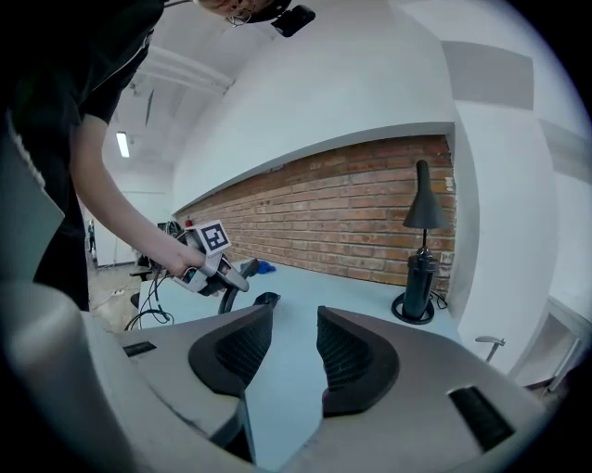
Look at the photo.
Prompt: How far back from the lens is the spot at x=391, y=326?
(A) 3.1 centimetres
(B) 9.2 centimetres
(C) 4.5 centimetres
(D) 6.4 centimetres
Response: D

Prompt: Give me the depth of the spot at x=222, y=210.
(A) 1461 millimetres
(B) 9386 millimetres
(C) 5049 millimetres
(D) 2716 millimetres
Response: A

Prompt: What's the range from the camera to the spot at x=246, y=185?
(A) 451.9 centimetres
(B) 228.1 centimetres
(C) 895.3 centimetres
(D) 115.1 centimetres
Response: D

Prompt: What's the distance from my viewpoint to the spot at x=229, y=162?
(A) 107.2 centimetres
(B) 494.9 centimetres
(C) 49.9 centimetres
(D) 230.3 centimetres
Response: A

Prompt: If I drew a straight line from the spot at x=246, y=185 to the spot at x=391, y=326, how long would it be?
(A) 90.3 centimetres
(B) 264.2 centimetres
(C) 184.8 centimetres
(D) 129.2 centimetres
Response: D

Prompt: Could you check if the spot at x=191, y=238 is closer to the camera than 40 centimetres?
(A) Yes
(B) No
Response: A

